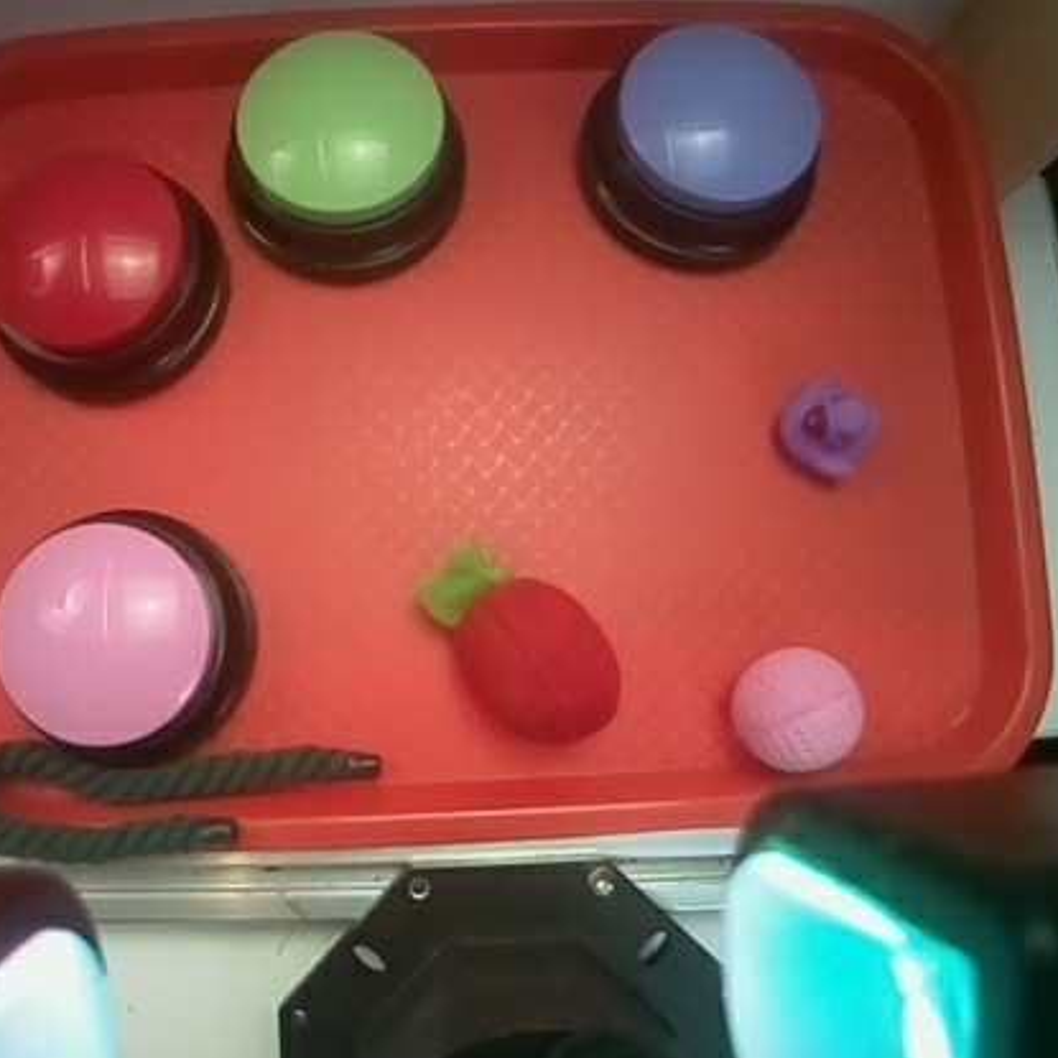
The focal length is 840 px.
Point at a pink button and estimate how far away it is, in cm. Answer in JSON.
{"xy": [110, 630], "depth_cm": 26.5}
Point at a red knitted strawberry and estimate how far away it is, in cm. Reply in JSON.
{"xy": [534, 653], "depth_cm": 26.1}
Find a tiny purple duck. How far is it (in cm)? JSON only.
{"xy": [829, 427], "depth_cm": 28.1}
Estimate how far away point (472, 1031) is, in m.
0.22
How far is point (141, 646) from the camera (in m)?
0.27
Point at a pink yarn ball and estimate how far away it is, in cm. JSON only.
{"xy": [794, 707], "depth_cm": 26.4}
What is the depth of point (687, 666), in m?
0.30
